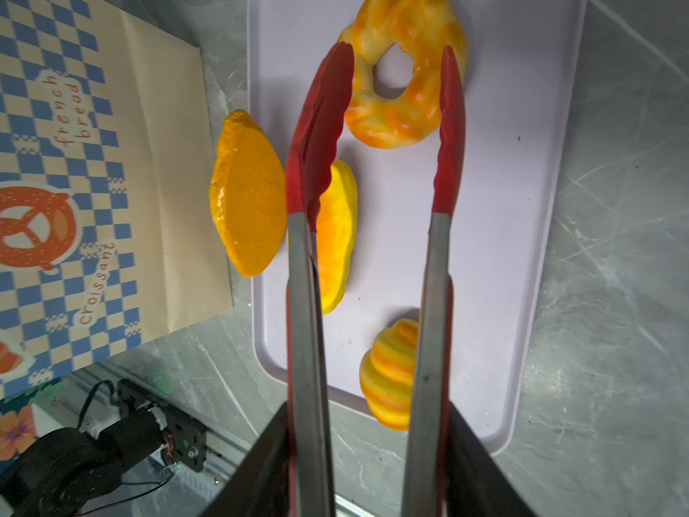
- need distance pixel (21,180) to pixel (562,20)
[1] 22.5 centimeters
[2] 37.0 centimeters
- 2
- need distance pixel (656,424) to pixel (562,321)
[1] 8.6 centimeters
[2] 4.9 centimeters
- 1
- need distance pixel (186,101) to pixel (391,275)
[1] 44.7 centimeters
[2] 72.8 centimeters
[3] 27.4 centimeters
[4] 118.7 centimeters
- 3
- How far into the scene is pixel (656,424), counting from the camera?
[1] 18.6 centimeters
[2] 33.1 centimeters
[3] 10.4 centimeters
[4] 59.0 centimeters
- 1
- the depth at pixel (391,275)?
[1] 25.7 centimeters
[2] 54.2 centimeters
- 1
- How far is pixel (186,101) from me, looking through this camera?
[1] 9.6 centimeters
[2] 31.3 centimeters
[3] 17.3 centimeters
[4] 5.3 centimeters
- 2
